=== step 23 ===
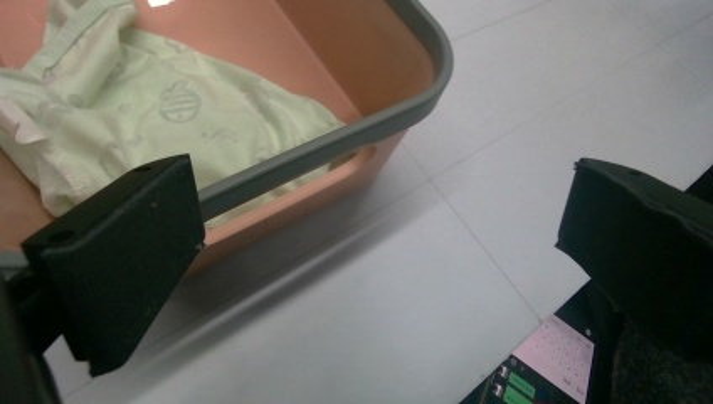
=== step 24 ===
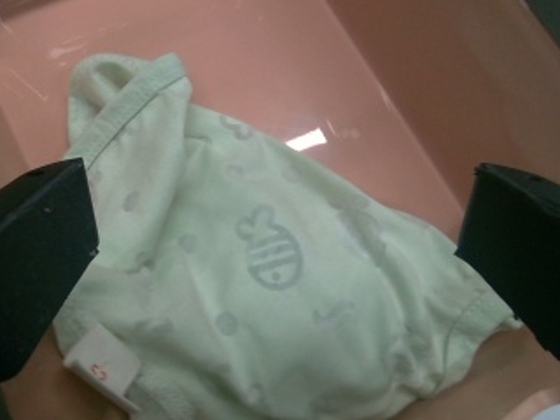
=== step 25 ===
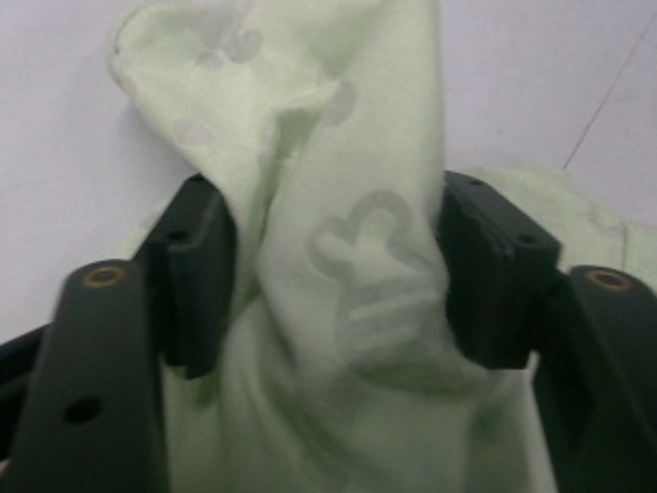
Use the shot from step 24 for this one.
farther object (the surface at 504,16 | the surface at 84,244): the surface at 504,16
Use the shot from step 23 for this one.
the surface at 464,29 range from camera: 11.9 inches
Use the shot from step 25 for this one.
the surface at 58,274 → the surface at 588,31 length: 7.0 inches
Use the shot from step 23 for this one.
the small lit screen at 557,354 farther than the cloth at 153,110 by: 2.8 inches
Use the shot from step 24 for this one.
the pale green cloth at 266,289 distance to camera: 5.5 inches
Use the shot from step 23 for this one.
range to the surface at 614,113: 11.7 inches
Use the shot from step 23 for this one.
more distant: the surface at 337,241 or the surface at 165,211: the surface at 337,241
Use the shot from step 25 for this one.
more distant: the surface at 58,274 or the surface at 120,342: the surface at 58,274
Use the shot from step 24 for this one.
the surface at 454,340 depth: 5.9 inches
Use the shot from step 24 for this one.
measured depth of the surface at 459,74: 6.5 inches
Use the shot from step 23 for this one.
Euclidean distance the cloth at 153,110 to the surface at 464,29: 9.7 inches
